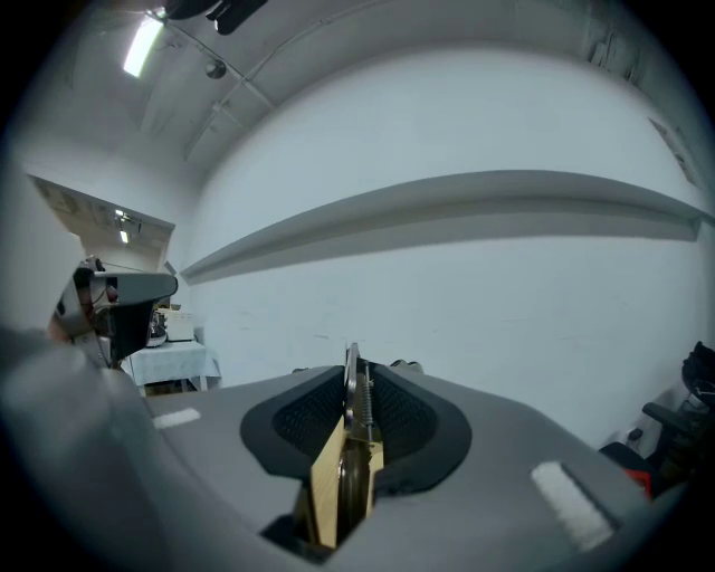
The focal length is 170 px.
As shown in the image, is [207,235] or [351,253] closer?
[351,253]

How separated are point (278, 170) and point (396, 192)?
71.1 centimetres

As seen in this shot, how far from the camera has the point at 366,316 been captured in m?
0.620

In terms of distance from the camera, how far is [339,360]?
2.092 feet

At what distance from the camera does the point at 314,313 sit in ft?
2.353

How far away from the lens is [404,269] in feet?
1.927

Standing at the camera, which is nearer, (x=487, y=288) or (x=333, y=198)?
(x=487, y=288)

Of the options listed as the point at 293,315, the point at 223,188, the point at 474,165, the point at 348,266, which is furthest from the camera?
the point at 223,188

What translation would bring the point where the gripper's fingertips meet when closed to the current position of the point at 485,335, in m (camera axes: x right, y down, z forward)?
(0.407, 0.114, 0.343)

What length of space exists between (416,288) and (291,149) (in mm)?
1013

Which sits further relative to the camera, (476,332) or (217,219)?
(217,219)

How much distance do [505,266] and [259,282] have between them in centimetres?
116.2

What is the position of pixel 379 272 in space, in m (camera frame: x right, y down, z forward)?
(0.075, -0.042, 0.625)

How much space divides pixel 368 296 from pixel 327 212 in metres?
0.367

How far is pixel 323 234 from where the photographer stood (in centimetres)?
76.2

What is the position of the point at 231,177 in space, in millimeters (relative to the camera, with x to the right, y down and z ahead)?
(-1135, -947, 1141)

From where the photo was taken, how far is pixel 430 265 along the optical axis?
553mm

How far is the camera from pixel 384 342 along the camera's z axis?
1.900ft

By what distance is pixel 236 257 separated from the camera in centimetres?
108.0

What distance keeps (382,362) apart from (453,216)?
58.7 cm

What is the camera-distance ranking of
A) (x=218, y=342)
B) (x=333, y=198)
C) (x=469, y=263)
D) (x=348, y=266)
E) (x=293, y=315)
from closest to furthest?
(x=469, y=263) → (x=333, y=198) → (x=348, y=266) → (x=293, y=315) → (x=218, y=342)

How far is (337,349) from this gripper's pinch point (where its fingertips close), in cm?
58.7

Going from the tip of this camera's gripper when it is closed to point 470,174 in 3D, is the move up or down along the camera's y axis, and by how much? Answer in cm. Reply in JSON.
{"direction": "up", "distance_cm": 37.7}

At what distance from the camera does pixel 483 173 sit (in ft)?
1.250

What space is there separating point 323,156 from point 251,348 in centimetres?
109.1

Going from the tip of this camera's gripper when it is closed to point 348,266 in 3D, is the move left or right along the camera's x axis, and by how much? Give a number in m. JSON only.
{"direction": "left", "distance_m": 0.039}

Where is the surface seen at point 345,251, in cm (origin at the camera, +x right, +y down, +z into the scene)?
(-5.7, -13.2, 69.8)
